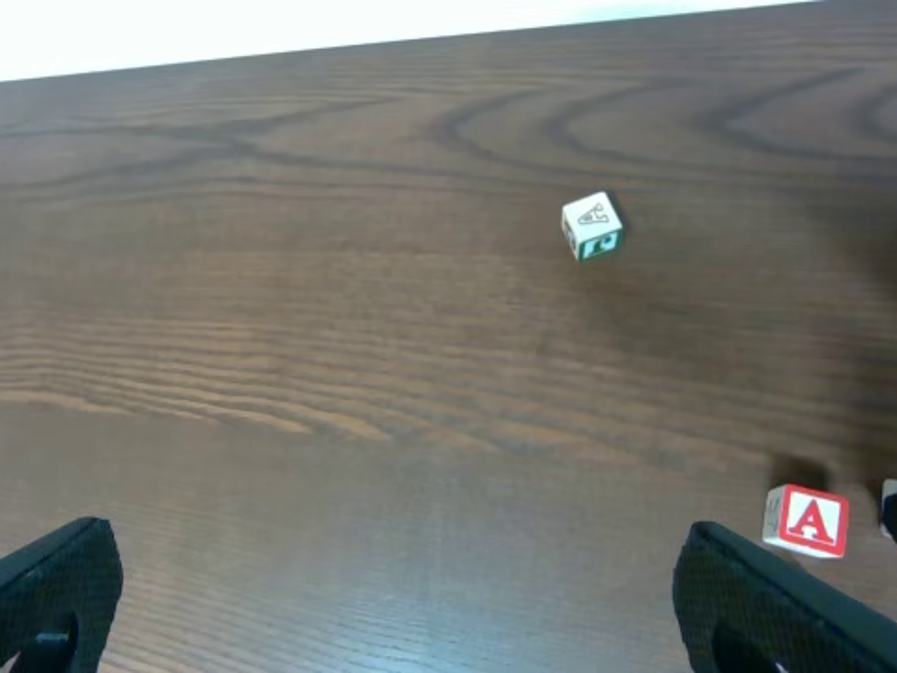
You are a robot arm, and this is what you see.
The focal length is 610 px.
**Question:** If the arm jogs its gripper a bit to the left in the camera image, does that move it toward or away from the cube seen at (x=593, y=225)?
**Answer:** away from

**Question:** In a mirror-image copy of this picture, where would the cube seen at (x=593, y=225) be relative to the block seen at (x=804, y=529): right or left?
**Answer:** right

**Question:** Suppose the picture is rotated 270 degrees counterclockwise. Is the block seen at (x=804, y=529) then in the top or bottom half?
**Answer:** bottom

